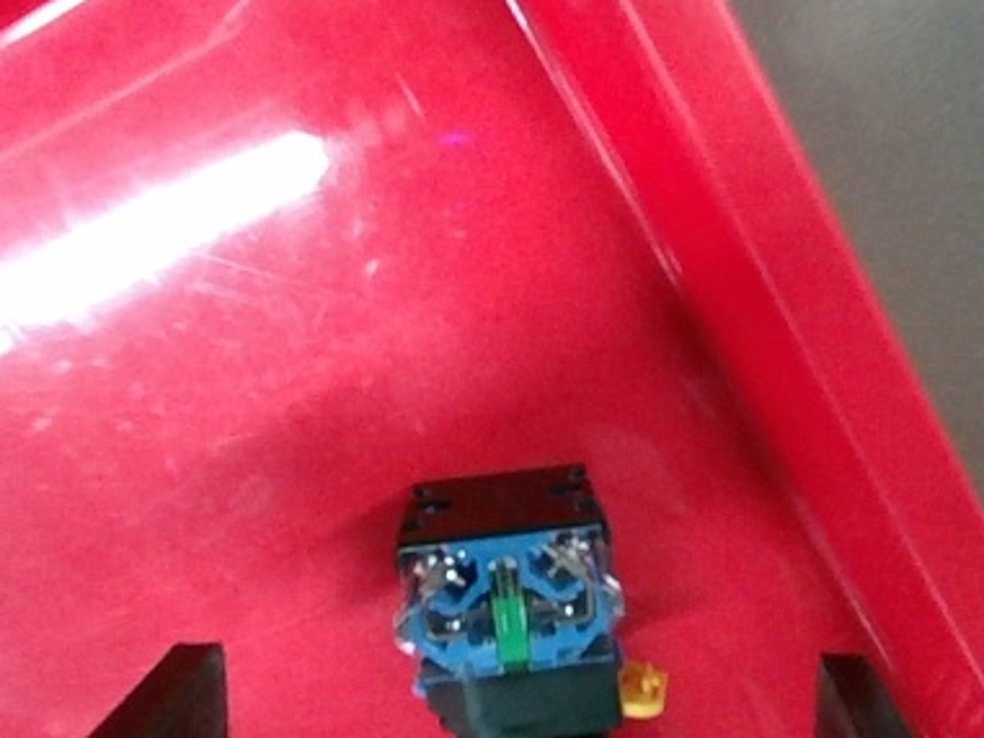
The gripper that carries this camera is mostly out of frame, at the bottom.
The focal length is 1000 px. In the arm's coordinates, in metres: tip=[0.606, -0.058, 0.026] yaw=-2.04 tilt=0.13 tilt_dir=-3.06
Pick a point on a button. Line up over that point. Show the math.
Button: pixel (510, 664)
Spot straight below the gripper: (523, 711)
Offset right in the picture ≈ -0.001 m
Offset up in the picture ≈ 0.009 m
Picture right, in the arm's axes = (cos(yaw), sin(yaw)) = (cos(-2.04), sin(-2.04)) = (-0.452, -0.892)
Picture up, in the arm's axes = (-sin(yaw), cos(yaw)) = (0.892, -0.452)
Move = offset right × picture right + offset up × picture up = -0.001 × (-0.452, -0.892) + 0.009 × (0.892, -0.452) = (0.008, -0.003) m
Goal = tip + move = (0.606, -0.058) + (0.008, -0.003) = (0.614, -0.061) m
Distance to move = √(0.008² + (-0.003)²) = 0.009 m
Lined up before the move (within 0.02 m)? 0.009 < 0.02, so yes
